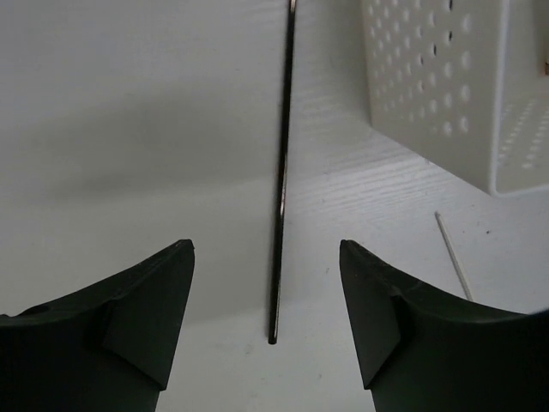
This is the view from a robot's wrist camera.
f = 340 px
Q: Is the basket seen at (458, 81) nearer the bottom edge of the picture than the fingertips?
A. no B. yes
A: A
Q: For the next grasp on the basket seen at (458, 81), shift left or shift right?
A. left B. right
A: B
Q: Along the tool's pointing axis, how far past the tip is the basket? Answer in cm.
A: 1.1 centimetres
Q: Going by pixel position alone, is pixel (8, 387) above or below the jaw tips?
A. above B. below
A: B
